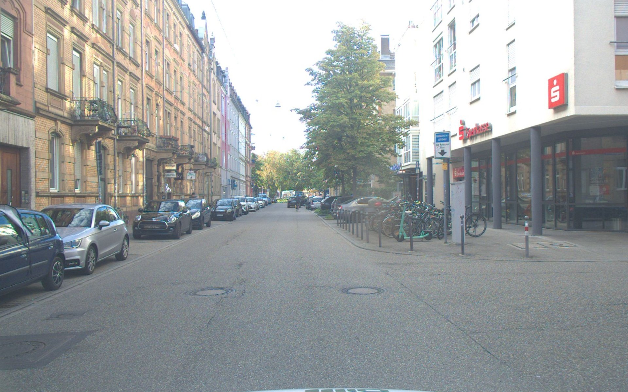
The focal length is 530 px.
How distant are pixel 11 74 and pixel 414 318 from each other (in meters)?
14.4

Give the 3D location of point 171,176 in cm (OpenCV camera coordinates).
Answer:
(-1029, -108, 3688)

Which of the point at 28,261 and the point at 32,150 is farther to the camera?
the point at 32,150

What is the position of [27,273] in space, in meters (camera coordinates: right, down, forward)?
(-4.47, 1.19, 8.10)

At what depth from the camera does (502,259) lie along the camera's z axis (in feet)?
39.9

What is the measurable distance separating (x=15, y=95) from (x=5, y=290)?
10.2 m

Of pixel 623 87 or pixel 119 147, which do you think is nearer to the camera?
pixel 623 87

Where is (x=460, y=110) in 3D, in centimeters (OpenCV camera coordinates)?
(620, -345, 2312)

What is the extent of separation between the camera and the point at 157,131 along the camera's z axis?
3602 cm

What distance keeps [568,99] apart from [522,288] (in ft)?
25.2

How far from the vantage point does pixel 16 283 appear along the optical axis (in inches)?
310

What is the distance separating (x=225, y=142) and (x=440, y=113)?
162 feet

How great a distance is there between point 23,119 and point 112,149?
903 centimetres

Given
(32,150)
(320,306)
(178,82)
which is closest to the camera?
(320,306)

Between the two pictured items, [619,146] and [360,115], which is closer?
[619,146]

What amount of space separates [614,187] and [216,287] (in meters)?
13.8

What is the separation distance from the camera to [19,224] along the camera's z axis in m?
8.09

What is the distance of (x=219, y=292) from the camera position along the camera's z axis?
839 centimetres

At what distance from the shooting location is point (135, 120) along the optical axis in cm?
3077

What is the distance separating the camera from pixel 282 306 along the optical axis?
7.16 m

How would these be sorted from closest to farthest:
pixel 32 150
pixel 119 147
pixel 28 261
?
pixel 28 261 → pixel 32 150 → pixel 119 147

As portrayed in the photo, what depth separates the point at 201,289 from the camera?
28.8ft

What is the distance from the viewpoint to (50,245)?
8728 millimetres
